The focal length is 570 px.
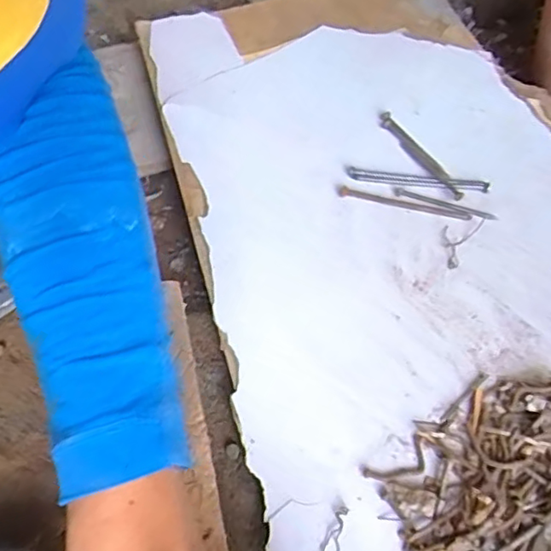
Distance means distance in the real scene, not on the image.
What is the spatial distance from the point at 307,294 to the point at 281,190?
101 millimetres

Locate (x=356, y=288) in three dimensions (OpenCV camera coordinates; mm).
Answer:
(56, 9, 389)

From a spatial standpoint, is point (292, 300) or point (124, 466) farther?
point (292, 300)

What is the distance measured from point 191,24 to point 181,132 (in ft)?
0.509

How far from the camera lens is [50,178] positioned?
241 mm

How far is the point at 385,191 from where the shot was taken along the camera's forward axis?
1.443 ft

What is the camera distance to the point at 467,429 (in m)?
0.329

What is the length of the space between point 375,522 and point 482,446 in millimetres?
74

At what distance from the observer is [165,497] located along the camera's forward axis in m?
0.224

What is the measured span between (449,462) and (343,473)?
0.194 feet

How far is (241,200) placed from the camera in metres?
0.446

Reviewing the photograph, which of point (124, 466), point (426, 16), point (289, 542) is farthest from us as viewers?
point (426, 16)

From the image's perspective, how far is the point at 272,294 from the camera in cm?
39.1

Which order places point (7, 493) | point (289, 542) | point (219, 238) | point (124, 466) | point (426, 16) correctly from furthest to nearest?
1. point (426, 16)
2. point (219, 238)
3. point (7, 493)
4. point (289, 542)
5. point (124, 466)

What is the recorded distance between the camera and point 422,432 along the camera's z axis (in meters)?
0.330

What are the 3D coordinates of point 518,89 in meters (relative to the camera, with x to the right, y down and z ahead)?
(0.214, -0.163, 0.502)

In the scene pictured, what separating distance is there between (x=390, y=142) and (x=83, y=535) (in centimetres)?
36.9

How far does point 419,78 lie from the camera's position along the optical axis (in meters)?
0.512

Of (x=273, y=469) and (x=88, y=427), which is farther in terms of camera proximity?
(x=273, y=469)

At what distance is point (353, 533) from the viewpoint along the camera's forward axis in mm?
303

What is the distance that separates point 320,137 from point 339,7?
0.177 meters

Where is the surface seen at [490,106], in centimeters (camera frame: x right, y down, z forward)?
(18.5, -14.6, 49.1)

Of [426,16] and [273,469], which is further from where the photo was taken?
[426,16]
